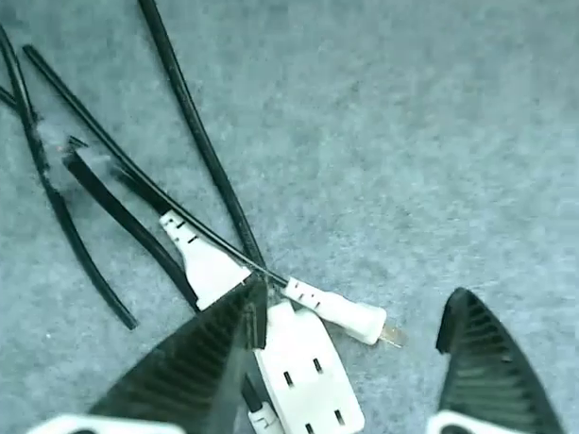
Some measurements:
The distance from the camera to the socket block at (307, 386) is 167 millimeters.
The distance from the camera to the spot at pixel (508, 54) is 192 millimeters.
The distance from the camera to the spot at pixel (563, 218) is 199 millimeters.
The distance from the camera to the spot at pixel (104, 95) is 166 millimeters.
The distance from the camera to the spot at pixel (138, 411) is 81 millimeters.
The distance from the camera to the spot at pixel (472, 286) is 195 millimeters.
